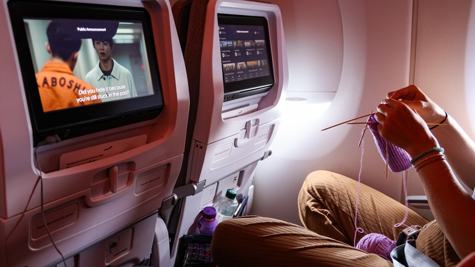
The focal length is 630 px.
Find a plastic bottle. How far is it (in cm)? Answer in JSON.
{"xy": [226, 206], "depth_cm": 152.8}
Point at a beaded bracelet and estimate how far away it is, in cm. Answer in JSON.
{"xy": [426, 153], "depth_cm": 110.3}
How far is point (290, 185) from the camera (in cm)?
177.2
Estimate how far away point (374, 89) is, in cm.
157.1
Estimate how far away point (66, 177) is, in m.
0.985
